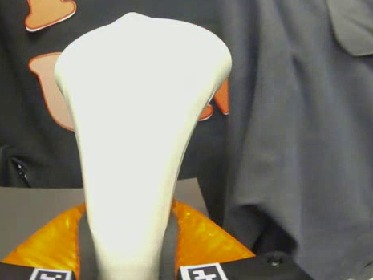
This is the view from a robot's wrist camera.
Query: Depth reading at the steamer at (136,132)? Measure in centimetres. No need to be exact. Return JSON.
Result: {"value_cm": 11}
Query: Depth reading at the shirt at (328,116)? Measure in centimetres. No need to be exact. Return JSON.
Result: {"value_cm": 20}
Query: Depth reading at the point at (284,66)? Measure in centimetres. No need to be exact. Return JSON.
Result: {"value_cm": 19}
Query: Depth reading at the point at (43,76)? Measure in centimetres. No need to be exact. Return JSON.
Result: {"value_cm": 76}
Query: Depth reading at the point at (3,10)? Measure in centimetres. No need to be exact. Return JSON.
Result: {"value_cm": 63}
